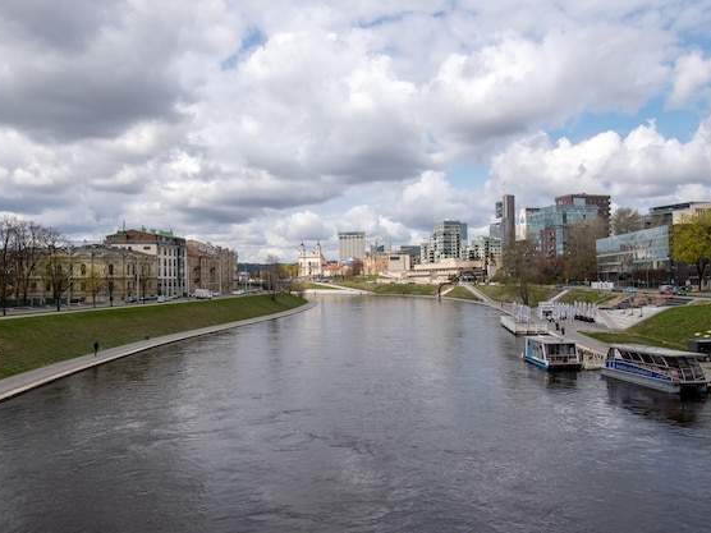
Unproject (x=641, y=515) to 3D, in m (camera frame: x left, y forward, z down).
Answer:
(-11.27, 22.91, 9.84)

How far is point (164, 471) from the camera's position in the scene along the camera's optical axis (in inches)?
1110

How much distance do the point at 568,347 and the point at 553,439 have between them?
25897 mm

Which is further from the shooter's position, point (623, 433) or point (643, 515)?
point (623, 433)

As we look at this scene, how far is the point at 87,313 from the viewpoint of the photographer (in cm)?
7861

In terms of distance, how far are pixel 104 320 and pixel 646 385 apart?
65.4 metres

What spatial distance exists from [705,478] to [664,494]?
10.3ft

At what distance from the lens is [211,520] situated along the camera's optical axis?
74.9 feet

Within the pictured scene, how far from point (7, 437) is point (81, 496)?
11190mm

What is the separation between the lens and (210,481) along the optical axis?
87.9 ft

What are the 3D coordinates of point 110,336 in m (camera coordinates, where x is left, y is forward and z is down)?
(30.76, 73.91, 8.85)

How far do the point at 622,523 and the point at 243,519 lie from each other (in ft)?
47.9

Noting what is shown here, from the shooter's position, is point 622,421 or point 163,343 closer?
point 622,421

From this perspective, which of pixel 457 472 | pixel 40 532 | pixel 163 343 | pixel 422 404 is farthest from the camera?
pixel 163 343

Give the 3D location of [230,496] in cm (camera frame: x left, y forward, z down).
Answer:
(534, 2515, 987)

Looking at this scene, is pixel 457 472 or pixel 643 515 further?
pixel 457 472

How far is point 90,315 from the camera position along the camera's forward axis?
78.5 meters

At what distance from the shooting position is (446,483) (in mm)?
26274

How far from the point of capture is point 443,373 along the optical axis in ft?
175

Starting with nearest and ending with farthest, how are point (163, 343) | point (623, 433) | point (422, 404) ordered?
point (623, 433)
point (422, 404)
point (163, 343)

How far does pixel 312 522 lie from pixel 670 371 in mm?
33010

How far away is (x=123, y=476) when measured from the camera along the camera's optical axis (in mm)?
27410

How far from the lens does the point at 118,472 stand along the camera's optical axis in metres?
27.9
